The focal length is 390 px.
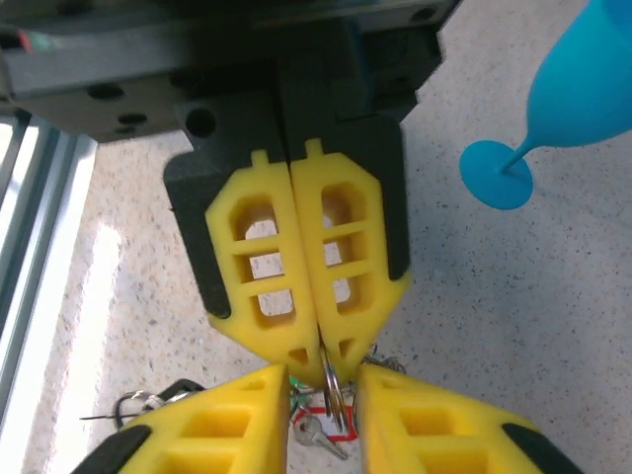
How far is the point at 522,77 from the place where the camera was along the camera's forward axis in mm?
423

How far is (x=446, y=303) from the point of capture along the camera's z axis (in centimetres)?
30.9

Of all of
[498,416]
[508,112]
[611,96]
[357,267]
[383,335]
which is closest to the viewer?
[498,416]

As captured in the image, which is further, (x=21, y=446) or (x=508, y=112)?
(x=508, y=112)

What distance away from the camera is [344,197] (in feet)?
0.30

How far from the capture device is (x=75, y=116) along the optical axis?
0.08 m

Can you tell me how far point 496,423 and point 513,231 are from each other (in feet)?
1.05

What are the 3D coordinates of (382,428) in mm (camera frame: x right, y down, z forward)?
(11, 31, 64)

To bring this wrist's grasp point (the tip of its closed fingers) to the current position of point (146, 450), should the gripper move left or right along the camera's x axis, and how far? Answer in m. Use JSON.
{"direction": "left", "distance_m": 0.027}

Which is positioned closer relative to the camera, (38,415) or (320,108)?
(320,108)

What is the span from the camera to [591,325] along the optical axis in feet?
1.06

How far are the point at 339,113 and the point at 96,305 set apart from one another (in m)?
0.25

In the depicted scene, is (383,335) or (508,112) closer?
(383,335)

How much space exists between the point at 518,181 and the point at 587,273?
101mm

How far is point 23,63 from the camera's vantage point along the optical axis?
0.07 meters

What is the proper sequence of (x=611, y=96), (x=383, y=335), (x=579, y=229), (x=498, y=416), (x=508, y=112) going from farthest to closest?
(x=508, y=112)
(x=579, y=229)
(x=383, y=335)
(x=611, y=96)
(x=498, y=416)

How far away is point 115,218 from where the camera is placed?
28.9 centimetres

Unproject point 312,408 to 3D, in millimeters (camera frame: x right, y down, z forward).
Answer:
(-3, 112, 258)

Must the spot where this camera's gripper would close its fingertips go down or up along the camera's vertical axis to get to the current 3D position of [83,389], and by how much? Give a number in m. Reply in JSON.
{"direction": "down", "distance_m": 0.060}

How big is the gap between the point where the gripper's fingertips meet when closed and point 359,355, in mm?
13

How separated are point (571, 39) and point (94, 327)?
0.36 m

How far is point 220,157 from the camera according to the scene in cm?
8.2

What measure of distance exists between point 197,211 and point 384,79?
65 mm

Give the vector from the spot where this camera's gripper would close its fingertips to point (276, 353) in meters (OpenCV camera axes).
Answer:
(-0.011, -0.007, 0.002)

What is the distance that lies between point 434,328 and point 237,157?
25.7 centimetres

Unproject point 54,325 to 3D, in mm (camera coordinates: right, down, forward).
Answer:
(-175, 56, 255)

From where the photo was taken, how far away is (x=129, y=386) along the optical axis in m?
0.25
